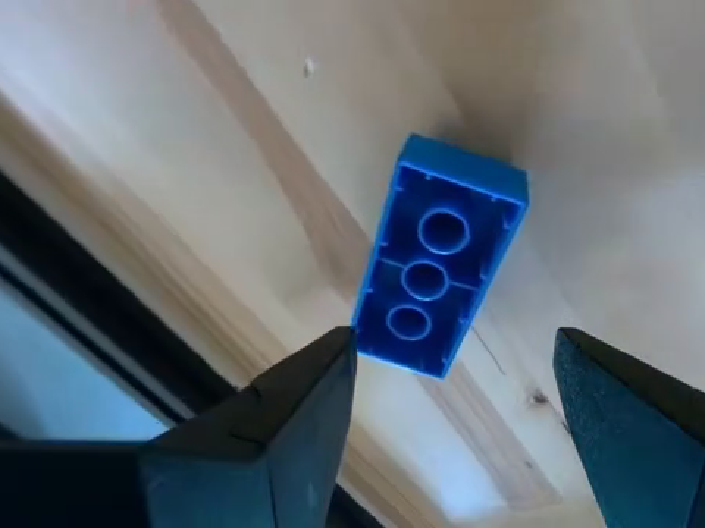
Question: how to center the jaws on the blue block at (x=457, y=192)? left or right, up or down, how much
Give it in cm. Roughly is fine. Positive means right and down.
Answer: (0, -3)

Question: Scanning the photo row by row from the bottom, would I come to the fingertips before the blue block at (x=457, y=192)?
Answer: yes

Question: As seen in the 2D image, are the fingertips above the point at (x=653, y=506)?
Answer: yes

